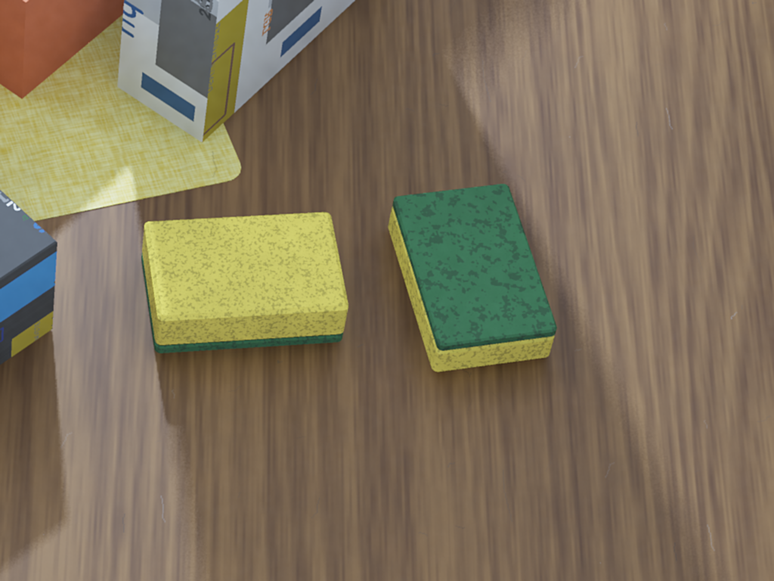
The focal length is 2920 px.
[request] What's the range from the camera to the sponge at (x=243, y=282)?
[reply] 1.44 m.
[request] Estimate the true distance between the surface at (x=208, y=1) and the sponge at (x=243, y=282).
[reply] 0.14 m.
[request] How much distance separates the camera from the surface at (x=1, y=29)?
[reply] 1.50 m.
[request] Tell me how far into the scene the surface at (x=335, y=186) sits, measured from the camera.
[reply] 1.52 m.
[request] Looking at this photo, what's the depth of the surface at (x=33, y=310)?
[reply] 1.41 m.
